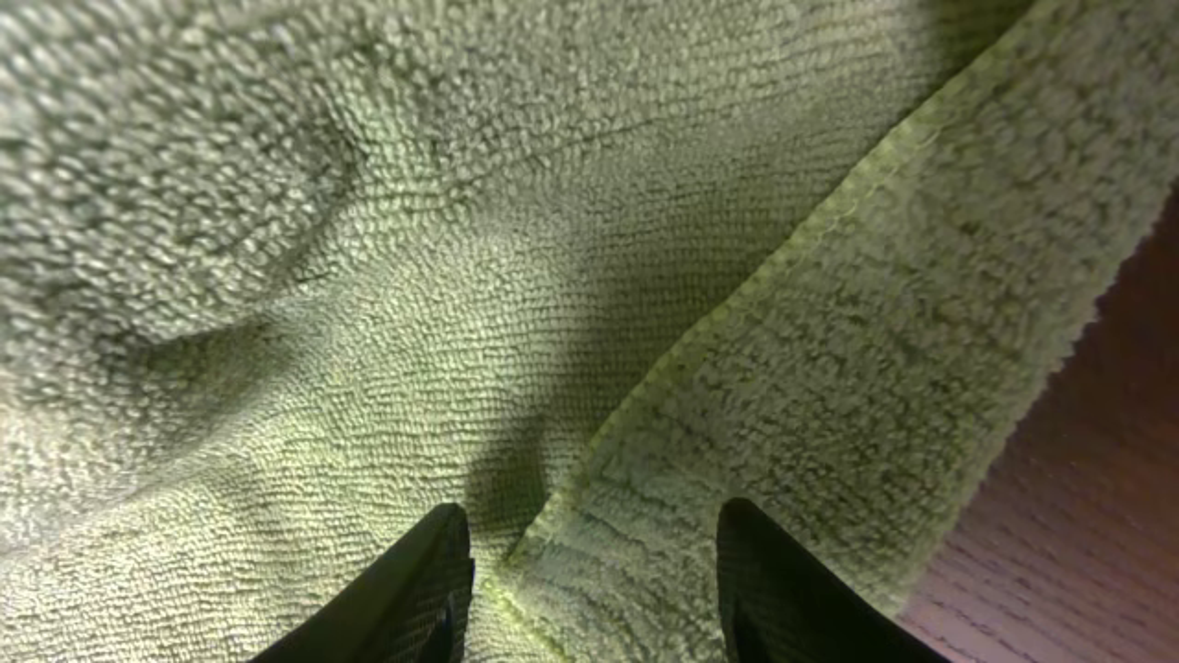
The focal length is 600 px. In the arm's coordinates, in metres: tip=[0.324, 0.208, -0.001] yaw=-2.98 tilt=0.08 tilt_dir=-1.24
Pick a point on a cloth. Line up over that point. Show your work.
Cloth: pixel (334, 348)
Going straight down, the gripper lands at: (583, 540)
Error right in the picture ≈ -0.035 m
Error up in the picture ≈ 0.033 m
Picture right, in the arm's axes = (cos(yaw), sin(yaw)) = (cos(-2.98), sin(-2.98)) = (-0.987, -0.161)
Picture up, in the arm's axes = (-sin(yaw), cos(yaw)) = (0.161, -0.987)
Move = error right · picture right + error up · picture up = -0.035 · (-0.987, -0.161) + 0.033 · (0.161, -0.987) = (0.040, -0.027) m
New position = tip + move = (0.324, 0.208) + (0.040, -0.027) = (0.364, 0.181) m
Length of the move = √(0.040² + (-0.027)²) = 0.048 m
Lined up already (within 0.02 m)? 0.048 ≥ 0.02, so no
